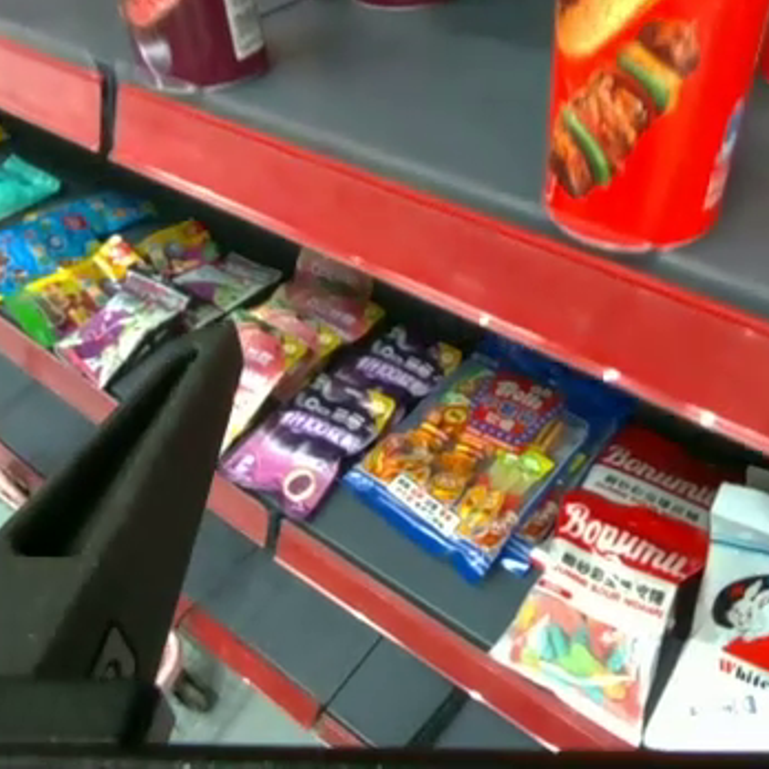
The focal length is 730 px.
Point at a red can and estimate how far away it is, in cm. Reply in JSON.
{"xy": [650, 107], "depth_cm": 21.2}
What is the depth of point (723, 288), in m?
0.241
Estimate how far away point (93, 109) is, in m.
0.384
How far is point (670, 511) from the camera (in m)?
0.646
